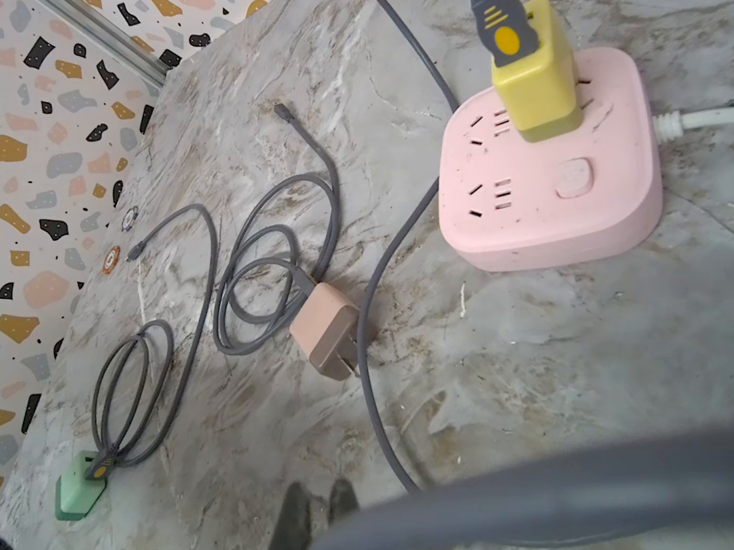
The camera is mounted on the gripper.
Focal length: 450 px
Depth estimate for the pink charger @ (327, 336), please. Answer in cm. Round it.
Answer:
27 cm.
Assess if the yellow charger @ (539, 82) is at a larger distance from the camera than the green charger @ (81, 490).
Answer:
No.
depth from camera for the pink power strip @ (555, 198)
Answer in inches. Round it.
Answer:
8 in.
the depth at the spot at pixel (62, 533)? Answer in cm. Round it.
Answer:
43 cm.
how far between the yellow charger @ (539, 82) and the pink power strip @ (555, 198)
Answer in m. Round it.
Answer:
0.05 m.
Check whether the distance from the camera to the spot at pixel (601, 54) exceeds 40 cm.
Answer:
No.
